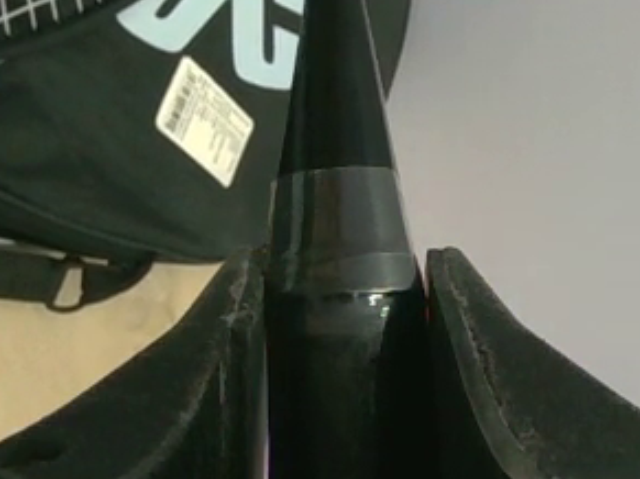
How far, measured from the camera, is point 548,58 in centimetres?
48.4

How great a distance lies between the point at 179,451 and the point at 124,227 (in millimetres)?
327

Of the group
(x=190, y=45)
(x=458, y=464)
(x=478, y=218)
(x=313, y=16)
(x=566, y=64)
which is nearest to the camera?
(x=458, y=464)

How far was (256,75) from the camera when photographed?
0.441 metres

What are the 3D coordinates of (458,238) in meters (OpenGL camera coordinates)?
(0.088, 0.001, -0.602)

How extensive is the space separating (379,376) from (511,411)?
42mm

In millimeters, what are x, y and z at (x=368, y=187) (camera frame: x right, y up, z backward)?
(7, 7, -132)

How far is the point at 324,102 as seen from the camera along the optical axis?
0.449ft

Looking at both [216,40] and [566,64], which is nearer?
[216,40]

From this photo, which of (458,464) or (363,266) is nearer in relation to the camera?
(458,464)

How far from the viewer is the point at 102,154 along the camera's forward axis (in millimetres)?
375

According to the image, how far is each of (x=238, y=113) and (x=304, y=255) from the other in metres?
0.317

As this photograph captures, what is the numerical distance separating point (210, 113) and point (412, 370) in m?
0.313

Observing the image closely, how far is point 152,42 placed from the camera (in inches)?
15.19

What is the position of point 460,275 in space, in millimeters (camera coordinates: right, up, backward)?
(18, -5, -124)

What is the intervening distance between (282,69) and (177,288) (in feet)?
0.412

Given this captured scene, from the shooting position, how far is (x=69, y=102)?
0.356 m

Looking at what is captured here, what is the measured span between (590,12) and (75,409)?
1.373 feet

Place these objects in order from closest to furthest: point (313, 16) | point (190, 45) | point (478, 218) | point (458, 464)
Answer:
point (458, 464) → point (313, 16) → point (190, 45) → point (478, 218)

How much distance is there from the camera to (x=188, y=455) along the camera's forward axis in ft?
0.234

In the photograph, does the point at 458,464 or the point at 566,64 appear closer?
the point at 458,464

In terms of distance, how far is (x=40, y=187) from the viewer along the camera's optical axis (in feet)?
1.157

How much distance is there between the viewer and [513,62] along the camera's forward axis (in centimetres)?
49.9
